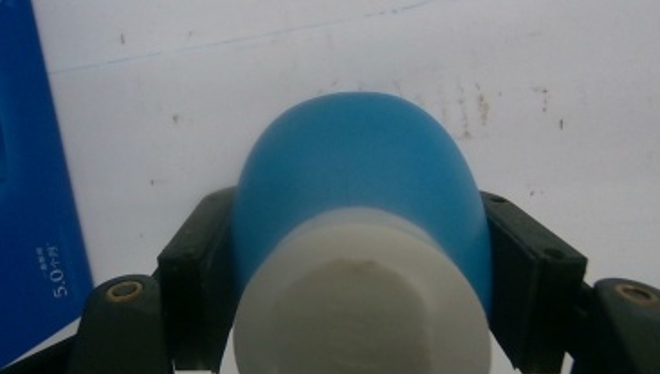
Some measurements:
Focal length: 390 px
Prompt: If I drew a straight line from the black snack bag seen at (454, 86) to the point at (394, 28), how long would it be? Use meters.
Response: can't see any black snack bag

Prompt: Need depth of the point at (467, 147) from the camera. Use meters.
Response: 0.248 meters

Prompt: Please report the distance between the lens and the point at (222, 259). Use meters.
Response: 0.080 meters

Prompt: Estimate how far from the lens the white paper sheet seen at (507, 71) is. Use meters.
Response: 0.241 meters

